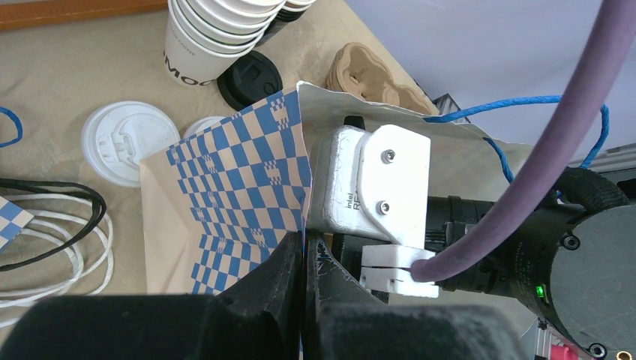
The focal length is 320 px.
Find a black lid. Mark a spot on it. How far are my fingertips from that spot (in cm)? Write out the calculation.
Where the fingertips would meet: at (305, 237), depth: about 14.8 cm
Black lid: at (250, 82), depth: about 41.5 cm
Ahead = object depth - fingertip depth = 41.5 - 14.8 = 26.7 cm
Right of the fingertips: about -8.5 cm
Down from the fingertips: about -15.5 cm
Distance = sqrt(ahead^2 + right^2 + down^2) = sqrt(26.7^2 + (-8.5)^2 + (-15.5)^2) = 32.0 cm
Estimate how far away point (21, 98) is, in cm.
29.9
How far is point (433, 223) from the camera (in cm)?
18.6
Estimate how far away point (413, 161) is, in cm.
13.3
